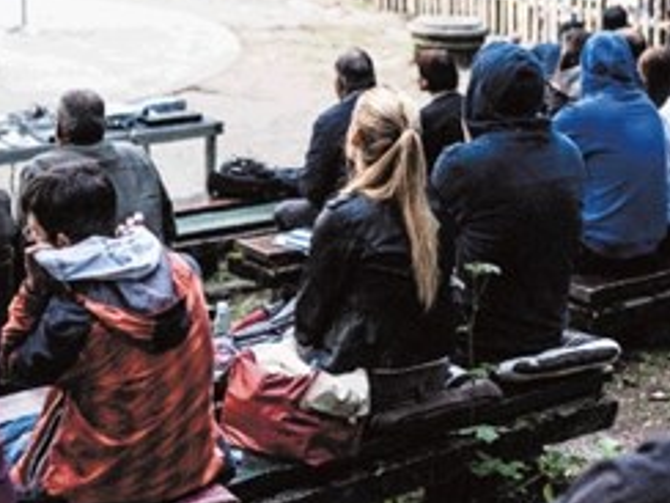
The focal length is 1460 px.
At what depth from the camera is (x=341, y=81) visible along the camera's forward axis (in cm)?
658

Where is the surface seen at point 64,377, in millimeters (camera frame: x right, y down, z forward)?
(-685, 318, 3722)

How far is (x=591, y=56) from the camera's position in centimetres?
587

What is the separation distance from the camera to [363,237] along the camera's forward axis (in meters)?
4.13

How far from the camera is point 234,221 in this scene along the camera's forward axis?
761 centimetres

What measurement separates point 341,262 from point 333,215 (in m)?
0.14

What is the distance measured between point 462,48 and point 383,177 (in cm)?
947

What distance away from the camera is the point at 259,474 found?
13.4ft

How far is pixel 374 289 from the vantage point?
13.7 ft

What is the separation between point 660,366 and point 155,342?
2950mm

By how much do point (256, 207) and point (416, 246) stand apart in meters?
3.86

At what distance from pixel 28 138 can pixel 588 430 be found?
4.47 meters

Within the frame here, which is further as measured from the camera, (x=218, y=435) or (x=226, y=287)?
(x=226, y=287)

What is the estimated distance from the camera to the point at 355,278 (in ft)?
13.7

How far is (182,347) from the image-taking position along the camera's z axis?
12.5 ft

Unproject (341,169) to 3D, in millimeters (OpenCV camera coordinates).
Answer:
(29, -352, 6213)

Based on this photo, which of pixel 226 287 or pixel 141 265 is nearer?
pixel 141 265

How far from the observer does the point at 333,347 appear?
4247mm

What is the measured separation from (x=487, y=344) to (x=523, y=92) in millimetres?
859

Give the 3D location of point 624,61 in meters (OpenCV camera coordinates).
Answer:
(1.16, -0.76, 5.82)
